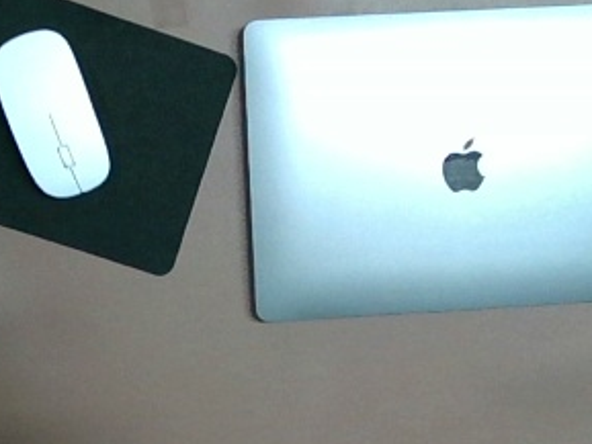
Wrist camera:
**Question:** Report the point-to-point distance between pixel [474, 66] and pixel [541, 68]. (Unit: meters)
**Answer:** Around 0.049 m

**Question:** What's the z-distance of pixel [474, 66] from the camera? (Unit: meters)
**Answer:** Around 0.589 m

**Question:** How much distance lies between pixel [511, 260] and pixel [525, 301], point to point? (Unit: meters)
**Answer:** Around 0.034 m

